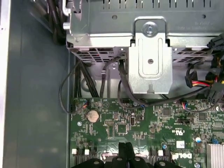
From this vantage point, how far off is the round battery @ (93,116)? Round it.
It's roughly 23 centimetres from the lens.
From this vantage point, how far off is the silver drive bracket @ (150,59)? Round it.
It's roughly 15 centimetres from the lens.
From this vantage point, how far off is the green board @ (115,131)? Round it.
It's roughly 23 centimetres from the lens.
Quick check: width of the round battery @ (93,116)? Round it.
Close to 2 centimetres.
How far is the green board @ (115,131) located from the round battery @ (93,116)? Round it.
My estimate is 5 centimetres.
